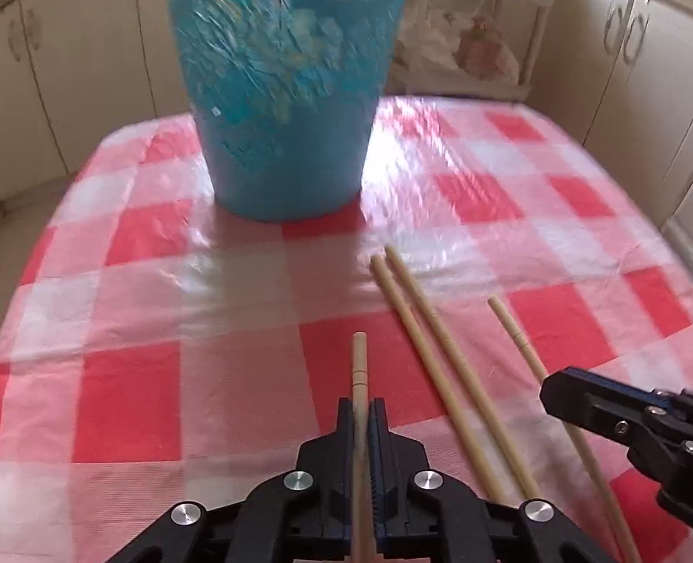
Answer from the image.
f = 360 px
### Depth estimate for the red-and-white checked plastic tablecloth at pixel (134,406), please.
12.9 cm

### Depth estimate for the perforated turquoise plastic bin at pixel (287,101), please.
14.8 cm

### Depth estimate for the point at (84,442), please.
11.3 cm

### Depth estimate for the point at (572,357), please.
15.8 cm

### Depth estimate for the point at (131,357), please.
14.4 cm

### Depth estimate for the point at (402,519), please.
6.5 cm

